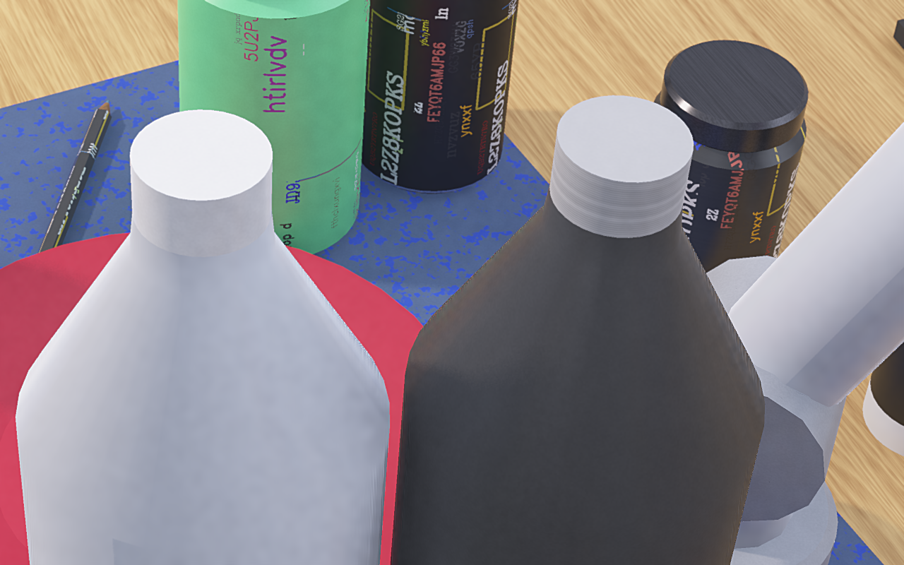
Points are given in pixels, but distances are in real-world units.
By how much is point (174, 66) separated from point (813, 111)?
0.295 meters

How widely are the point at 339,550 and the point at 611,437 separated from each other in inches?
2.74

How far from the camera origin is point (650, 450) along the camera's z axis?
1.603 ft

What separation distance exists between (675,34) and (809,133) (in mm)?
90

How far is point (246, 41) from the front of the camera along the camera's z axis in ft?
2.653

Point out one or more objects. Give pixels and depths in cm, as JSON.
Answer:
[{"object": "jar", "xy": [737, 145], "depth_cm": 83.5}]

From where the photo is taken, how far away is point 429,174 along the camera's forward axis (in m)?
0.918

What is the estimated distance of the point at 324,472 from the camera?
486 mm

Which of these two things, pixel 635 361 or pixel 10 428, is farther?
pixel 10 428

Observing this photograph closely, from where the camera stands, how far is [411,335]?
838 mm

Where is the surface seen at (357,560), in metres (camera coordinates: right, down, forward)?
(-0.022, 0.066, 0.513)

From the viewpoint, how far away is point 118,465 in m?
0.475

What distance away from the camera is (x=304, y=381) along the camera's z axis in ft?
1.573

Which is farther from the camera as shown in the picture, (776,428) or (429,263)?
(429,263)

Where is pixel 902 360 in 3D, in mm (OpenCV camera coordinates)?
(170, 29, 812)

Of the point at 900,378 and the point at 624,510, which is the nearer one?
the point at 624,510

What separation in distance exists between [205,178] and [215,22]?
0.368 m

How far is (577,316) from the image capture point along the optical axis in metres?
0.479
